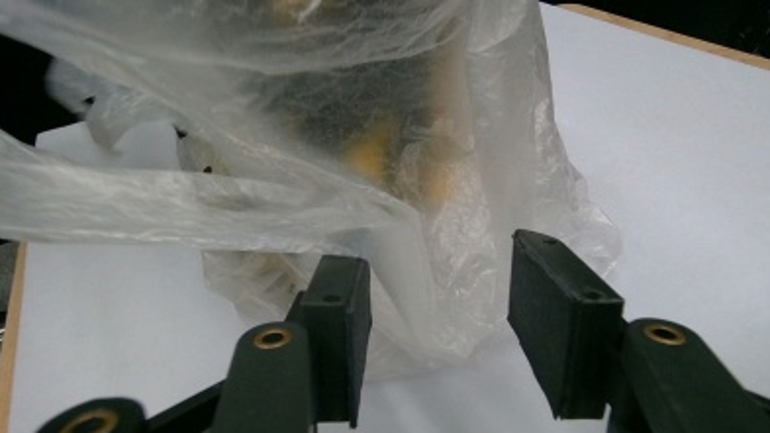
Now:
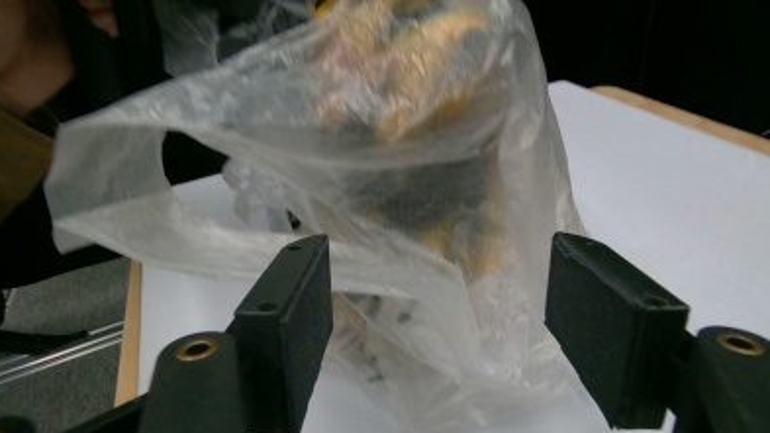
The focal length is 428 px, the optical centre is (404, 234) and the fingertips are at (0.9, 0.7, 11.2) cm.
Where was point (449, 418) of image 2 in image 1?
[396, 366]
